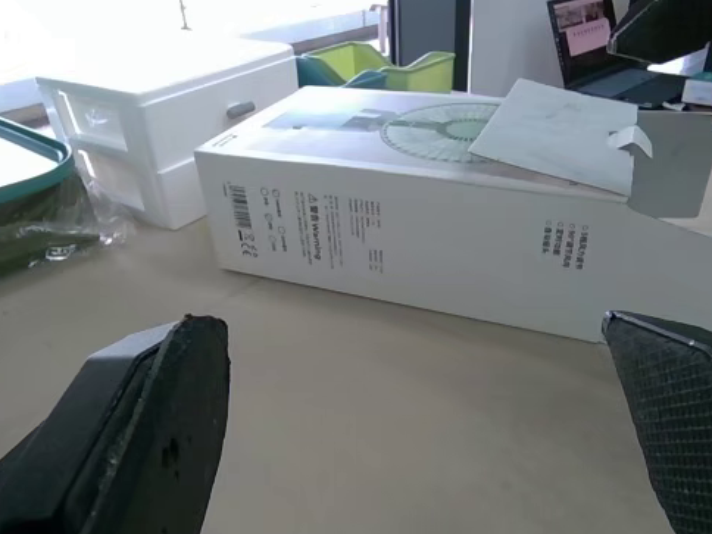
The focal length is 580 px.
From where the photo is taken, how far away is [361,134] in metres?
0.354

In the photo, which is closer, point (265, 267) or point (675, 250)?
point (675, 250)

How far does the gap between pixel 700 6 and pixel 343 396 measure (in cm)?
22.2

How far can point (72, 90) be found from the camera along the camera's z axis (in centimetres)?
43.1

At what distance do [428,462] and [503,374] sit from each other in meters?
0.069

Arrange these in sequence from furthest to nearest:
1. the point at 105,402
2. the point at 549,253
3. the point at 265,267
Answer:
1. the point at 265,267
2. the point at 549,253
3. the point at 105,402

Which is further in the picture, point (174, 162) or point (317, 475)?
point (174, 162)

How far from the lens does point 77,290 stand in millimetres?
378

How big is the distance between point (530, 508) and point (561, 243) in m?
0.130

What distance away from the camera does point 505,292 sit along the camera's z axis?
1.013 feet

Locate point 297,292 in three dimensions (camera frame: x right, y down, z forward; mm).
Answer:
(-36, 16, 360)

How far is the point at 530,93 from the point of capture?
1.200 feet

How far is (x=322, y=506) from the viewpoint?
8.76 inches

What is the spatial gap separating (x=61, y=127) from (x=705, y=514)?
49.0 centimetres

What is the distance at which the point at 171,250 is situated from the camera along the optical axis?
1.358 ft

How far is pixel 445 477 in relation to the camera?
0.758ft

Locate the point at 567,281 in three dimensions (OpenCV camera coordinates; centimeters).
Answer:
(10.7, 0.7, 29.1)

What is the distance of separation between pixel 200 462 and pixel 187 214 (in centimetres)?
38.2

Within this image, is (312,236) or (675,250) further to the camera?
(312,236)

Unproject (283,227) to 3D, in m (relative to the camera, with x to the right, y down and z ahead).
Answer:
(-0.043, -0.023, 0.350)

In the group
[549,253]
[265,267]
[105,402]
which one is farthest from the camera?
[265,267]

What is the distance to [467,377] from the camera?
0.284 meters

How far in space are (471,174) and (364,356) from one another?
10.8 centimetres
